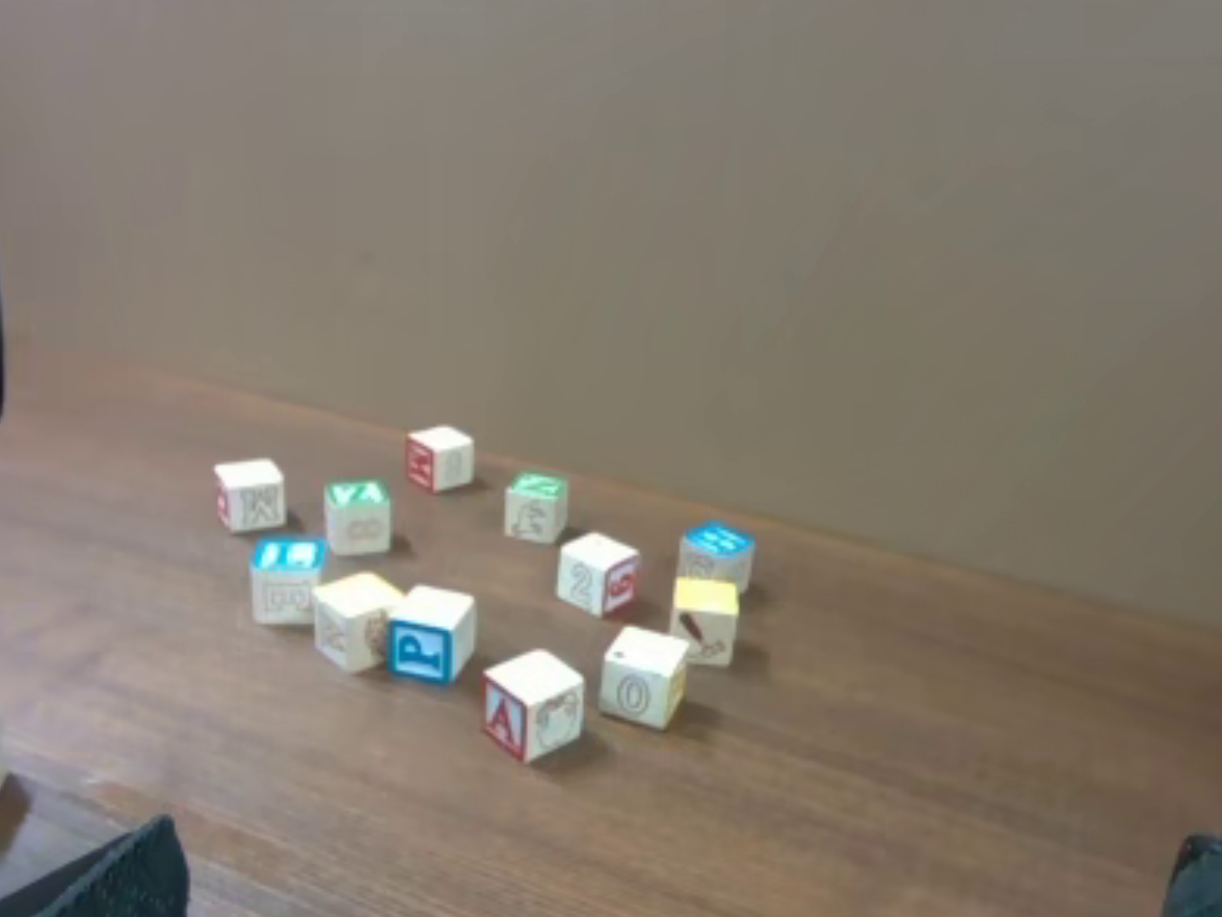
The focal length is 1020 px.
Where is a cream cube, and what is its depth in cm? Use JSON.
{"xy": [640, 690], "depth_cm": 42.6}
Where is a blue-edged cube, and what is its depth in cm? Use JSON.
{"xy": [431, 622], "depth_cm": 43.5}
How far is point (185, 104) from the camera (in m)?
0.691
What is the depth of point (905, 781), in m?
0.419
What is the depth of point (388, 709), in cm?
42.4
